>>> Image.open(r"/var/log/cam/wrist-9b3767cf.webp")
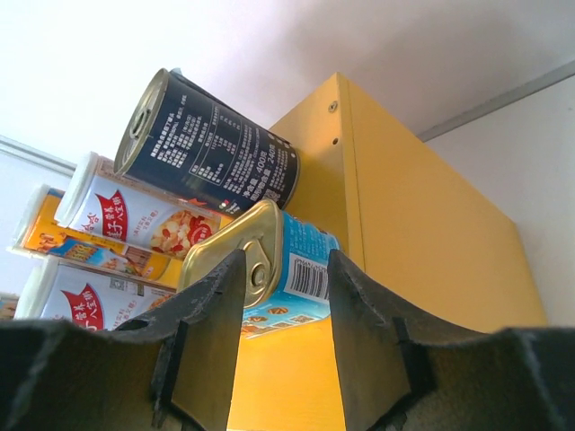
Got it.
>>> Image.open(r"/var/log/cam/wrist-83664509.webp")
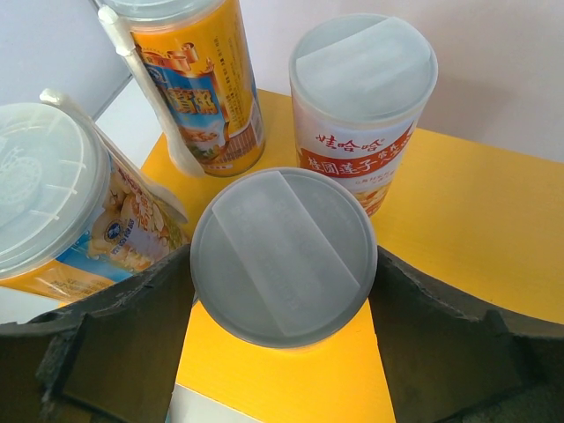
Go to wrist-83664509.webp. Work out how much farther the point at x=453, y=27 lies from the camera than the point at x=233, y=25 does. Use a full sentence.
The extra depth of the point at x=453, y=27 over the point at x=233, y=25 is 27.1 centimeters.
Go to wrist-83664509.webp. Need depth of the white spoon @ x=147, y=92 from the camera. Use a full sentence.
The white spoon @ x=147, y=92 lies at roughly 18.5 centimeters from the camera.
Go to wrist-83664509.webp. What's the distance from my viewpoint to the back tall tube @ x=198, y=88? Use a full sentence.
In camera coordinates, the back tall tube @ x=198, y=88 has a depth of 18.6 centimeters.
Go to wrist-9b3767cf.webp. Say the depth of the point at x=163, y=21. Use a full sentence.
The estimated depth of the point at x=163, y=21 from the camera is 49.7 centimeters.
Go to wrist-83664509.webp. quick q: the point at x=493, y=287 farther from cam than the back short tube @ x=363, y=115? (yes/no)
Yes.
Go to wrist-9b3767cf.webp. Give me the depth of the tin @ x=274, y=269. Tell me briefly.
From the lens, the tin @ x=274, y=269 is about 14.9 centimeters away.
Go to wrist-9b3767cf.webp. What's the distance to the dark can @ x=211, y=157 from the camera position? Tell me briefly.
The depth at the dark can @ x=211, y=157 is 21.4 centimeters.
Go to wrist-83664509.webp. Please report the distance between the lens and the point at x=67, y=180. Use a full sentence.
The distance between the lens and the point at x=67, y=180 is 11.2 centimeters.
